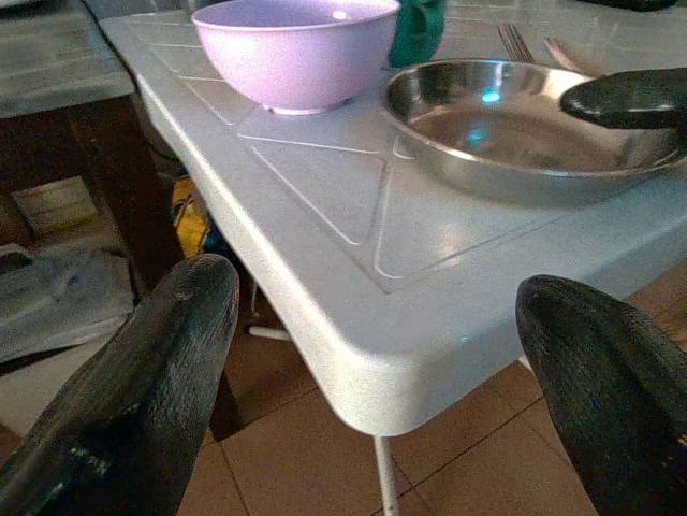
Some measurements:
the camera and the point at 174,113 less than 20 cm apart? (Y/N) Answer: N
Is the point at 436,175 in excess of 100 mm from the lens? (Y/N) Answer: Y
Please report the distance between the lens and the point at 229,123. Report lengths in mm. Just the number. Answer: 301
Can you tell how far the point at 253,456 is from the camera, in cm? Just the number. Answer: 83.1
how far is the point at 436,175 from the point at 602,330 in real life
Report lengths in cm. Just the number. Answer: 17.2
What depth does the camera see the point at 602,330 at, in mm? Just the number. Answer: 73
